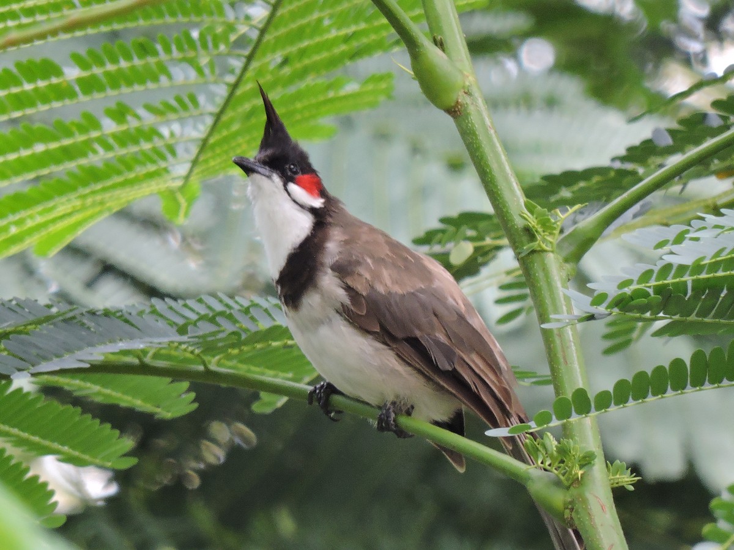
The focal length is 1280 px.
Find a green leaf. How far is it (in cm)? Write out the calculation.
Position in the image: (128, 392)
Opposite edges: (32, 378), (195, 403)
Size in the image = sqrt((195 - 32)^2 + (403 - 378)^2) = 165 px
True size: about 5.7 cm
Distance from the camera = focal length * true size / size in the image = 1280 * 5.7 / 165 = 44.2 cm
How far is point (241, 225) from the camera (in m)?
0.665
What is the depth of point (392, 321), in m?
0.499
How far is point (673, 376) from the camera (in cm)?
36.6
